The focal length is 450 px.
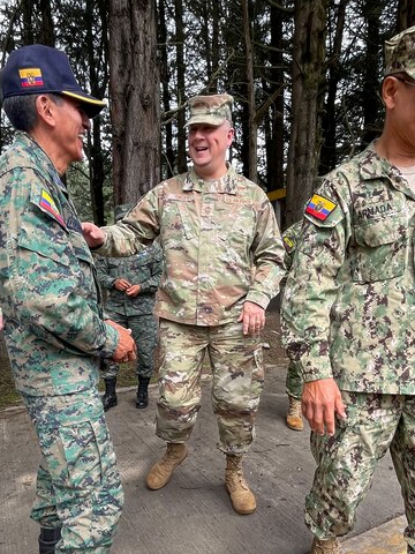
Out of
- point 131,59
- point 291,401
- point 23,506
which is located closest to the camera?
point 23,506

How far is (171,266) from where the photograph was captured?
9.13ft

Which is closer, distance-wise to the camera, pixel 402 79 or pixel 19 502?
pixel 402 79

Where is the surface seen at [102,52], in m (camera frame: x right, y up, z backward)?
(-3.34, 6.94, -15.13)

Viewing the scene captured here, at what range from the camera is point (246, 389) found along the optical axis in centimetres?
268

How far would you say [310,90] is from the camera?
755 centimetres

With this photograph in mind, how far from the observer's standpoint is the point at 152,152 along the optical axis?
5.28 meters

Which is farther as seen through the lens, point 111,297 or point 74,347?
point 111,297

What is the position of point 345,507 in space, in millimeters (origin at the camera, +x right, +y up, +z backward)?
(577, -965, -1786)

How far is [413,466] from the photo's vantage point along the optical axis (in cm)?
178

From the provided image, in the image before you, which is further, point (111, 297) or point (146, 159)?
point (146, 159)

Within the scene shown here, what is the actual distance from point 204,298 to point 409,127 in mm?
1376

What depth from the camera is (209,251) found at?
8.97 feet

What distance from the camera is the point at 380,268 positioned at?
1.82 meters

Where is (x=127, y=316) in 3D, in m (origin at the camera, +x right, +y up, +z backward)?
(-0.80, -0.41, -4.45)

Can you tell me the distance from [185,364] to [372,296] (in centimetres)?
127

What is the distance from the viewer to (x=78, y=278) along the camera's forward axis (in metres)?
1.59

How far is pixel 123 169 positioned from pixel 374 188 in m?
3.88

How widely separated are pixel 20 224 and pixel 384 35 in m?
14.6

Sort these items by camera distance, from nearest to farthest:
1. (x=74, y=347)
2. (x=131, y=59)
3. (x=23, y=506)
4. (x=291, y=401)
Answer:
(x=74, y=347), (x=23, y=506), (x=291, y=401), (x=131, y=59)

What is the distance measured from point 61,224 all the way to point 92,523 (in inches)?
42.8

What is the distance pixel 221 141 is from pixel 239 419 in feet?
5.48

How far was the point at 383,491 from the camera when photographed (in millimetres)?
2760
